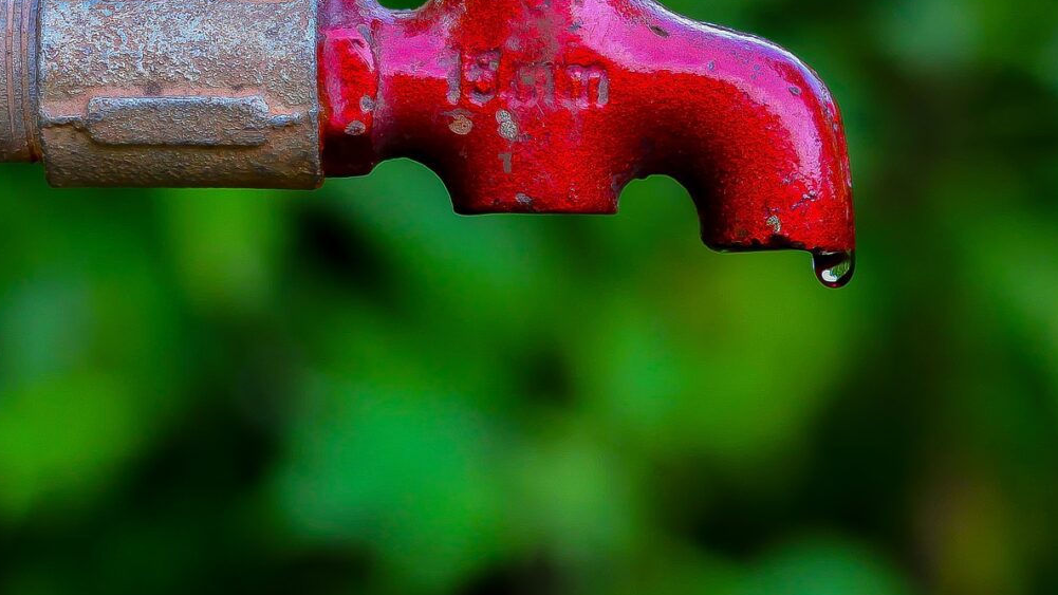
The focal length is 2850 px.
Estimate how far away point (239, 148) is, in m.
0.374
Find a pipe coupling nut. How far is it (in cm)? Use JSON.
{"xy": [179, 77], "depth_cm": 37.2}
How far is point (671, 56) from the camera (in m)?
0.393
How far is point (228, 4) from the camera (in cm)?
37.5
